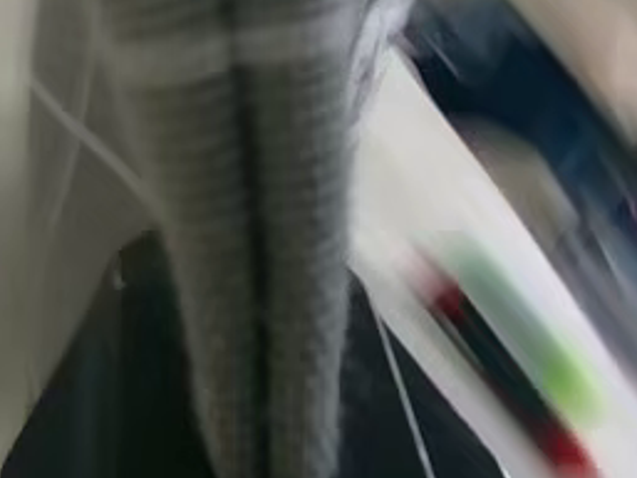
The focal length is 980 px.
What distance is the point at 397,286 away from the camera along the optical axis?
412 mm

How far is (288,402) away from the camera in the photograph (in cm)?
6.1

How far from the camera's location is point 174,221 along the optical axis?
60mm

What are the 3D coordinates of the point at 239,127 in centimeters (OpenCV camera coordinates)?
(-0.5, -0.7, 5.8)

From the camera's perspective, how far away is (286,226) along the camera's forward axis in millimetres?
60

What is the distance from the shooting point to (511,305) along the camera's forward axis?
0.55 metres

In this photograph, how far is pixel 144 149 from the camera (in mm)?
60

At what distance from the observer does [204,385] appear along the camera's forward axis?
2.44 inches

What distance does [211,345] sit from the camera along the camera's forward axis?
0.06 m

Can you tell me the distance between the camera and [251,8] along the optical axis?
0.186 ft

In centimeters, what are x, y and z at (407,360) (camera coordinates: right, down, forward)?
(0.6, 0.9, 7.3)

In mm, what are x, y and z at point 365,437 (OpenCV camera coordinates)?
(3, 13, 66)
